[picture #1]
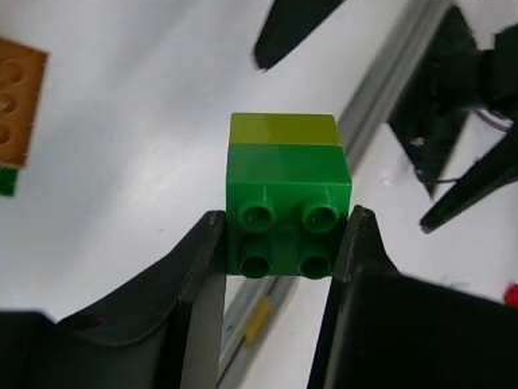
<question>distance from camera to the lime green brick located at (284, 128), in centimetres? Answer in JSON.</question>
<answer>{"result_cm": 15.7}</answer>
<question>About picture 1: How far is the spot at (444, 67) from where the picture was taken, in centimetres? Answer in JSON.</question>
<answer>{"result_cm": 55.0}</answer>
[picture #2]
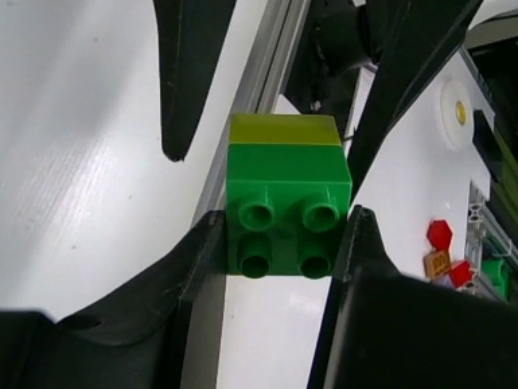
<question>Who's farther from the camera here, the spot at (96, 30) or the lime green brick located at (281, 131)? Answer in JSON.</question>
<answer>{"result": "spot at (96, 30)"}</answer>
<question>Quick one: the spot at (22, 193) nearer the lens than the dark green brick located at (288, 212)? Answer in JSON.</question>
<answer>{"result": false}</answer>
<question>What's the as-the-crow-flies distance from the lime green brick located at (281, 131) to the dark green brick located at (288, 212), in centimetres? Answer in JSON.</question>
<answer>{"result_cm": 2.9}</answer>
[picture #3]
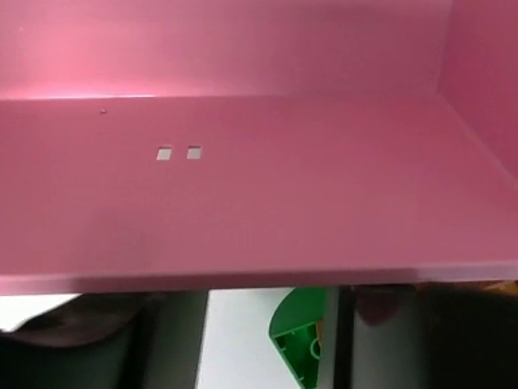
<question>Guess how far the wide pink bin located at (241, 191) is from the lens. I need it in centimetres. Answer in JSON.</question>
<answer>{"result_cm": 10.7}</answer>
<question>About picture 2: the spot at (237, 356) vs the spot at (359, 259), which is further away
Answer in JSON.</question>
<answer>{"result": "spot at (237, 356)"}</answer>
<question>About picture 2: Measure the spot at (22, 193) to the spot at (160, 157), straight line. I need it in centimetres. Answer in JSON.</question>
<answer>{"result_cm": 11.4}</answer>
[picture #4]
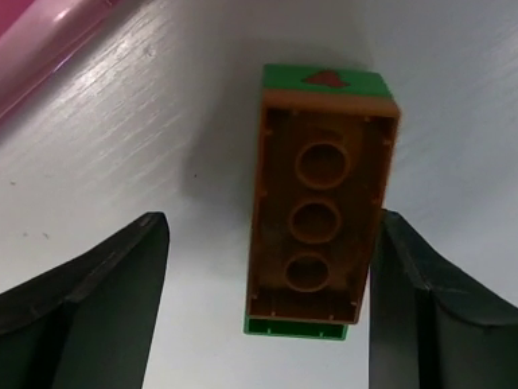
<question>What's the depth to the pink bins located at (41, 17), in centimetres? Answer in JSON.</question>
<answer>{"result_cm": 6.6}</answer>
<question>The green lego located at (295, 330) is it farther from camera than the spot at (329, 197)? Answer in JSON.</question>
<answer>{"result": true}</answer>
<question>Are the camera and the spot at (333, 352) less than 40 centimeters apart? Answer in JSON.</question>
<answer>{"result": true}</answer>
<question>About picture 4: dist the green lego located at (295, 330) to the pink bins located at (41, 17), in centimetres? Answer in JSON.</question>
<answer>{"result_cm": 11.3}</answer>
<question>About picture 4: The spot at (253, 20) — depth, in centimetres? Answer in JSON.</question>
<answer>{"result_cm": 13.7}</answer>
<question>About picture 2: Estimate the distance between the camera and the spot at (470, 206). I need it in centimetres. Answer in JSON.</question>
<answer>{"result_cm": 90.8}</answer>
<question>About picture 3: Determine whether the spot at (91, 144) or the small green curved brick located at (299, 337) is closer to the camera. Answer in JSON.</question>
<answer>{"result": "spot at (91, 144)"}</answer>
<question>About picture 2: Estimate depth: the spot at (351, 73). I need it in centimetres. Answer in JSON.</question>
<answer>{"result_cm": 62.8}</answer>
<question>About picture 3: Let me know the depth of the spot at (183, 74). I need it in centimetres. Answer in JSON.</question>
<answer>{"result_cm": 14.5}</answer>
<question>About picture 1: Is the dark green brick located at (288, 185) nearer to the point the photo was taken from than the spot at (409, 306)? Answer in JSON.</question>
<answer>{"result": false}</answer>
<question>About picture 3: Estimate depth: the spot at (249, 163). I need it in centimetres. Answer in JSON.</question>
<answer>{"result_cm": 11.7}</answer>
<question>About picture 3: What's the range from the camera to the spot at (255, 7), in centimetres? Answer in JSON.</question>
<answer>{"result_cm": 13.6}</answer>
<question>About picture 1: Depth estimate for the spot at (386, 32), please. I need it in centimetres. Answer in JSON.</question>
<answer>{"result_cm": 52.5}</answer>
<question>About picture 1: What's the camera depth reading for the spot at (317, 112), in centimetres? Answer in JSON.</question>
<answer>{"result_cm": 46.2}</answer>
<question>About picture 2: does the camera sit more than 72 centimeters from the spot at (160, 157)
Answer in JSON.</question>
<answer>{"result": false}</answer>
